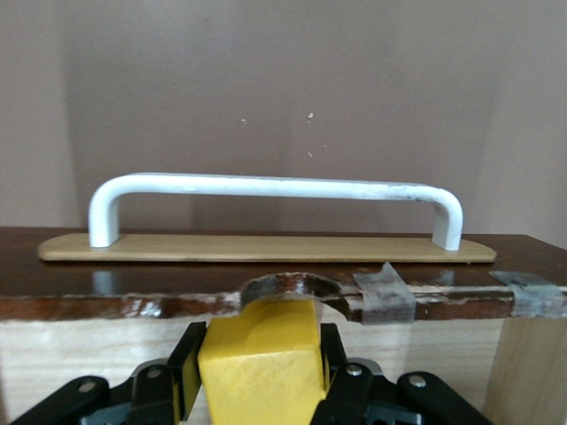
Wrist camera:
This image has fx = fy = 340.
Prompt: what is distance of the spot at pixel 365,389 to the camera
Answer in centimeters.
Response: 10.4 centimeters

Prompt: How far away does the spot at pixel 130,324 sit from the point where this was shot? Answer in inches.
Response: 7.2 inches

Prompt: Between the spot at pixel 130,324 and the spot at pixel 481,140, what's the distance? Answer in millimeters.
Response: 303 millimeters

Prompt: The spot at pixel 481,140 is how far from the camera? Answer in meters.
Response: 0.295 meters

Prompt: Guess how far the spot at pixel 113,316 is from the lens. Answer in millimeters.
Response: 106 millimeters

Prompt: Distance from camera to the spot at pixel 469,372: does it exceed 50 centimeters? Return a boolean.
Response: False

